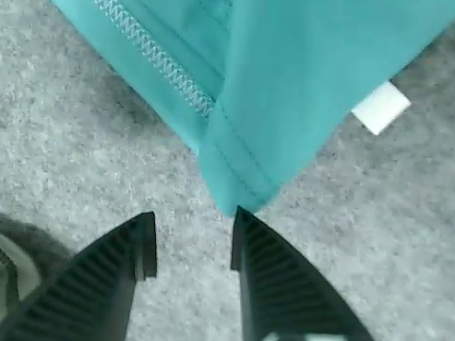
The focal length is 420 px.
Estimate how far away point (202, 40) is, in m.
0.14
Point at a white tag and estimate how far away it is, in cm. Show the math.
Location: (381, 107)
Edge pixels: (370, 95), (392, 119)
Size in the image = √((392 - 370)² + (119 - 95)²) = 33 px
Physical size ≈ 1.1 cm
Distance = focal length · physical size / size in the image = 420 · 1.1 / 33 = 14.0 cm
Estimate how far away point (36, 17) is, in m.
0.15
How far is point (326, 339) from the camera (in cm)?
7.7
